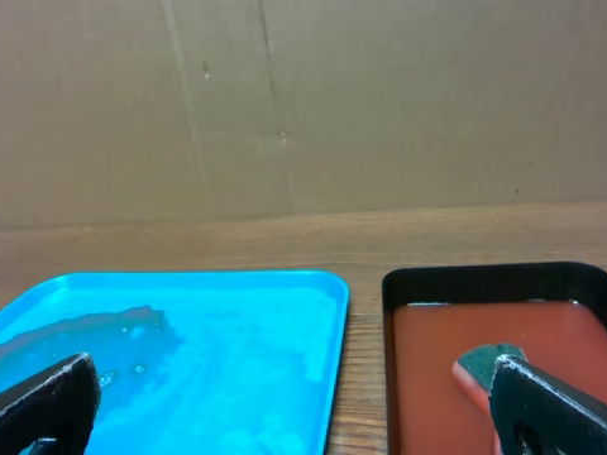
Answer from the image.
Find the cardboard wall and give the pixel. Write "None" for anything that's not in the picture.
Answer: <296, 103>
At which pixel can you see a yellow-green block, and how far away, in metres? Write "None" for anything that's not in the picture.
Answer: None
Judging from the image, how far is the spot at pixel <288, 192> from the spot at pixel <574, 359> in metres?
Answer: 0.437
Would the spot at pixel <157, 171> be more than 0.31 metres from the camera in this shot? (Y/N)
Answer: Y
